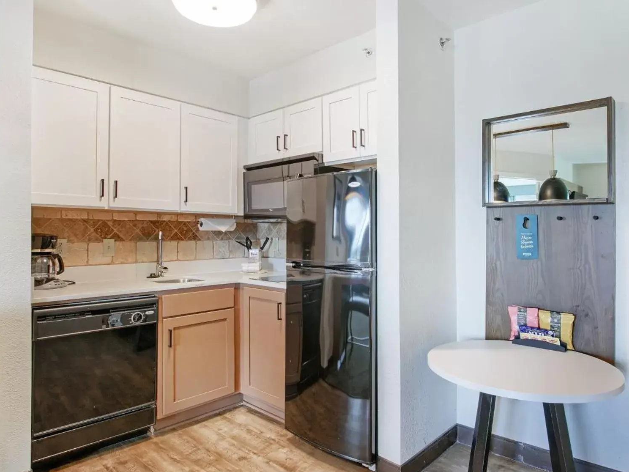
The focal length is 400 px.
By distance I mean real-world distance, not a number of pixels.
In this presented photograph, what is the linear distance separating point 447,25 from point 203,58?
5.62 ft

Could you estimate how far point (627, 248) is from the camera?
184 centimetres

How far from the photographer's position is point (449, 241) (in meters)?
2.37

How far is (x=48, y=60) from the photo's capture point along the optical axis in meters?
2.38

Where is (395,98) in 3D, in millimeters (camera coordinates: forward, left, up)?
(2009, -410, 695)

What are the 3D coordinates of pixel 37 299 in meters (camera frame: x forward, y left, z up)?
(2.08, 1.39, -0.32)

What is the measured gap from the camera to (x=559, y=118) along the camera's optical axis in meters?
2.00

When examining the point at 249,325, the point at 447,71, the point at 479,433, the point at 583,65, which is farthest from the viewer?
the point at 249,325

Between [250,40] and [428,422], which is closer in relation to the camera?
[428,422]

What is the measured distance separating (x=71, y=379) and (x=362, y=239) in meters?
1.71

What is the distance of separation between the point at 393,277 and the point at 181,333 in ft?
4.67

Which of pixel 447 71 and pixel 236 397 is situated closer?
pixel 447 71

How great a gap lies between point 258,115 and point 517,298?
92.7 inches

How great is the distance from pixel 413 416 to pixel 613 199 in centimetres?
144

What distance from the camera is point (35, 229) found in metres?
2.58

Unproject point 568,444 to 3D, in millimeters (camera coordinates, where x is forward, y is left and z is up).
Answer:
(1482, -960, -788)

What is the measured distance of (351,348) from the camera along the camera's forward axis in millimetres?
2104

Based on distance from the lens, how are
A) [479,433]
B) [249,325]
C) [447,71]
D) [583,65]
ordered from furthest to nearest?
1. [249,325]
2. [447,71]
3. [583,65]
4. [479,433]

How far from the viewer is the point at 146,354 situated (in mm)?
2446

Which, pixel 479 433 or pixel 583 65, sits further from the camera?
pixel 583 65

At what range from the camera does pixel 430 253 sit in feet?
7.23

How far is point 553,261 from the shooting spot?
2.05 metres

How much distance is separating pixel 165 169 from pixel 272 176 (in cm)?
77
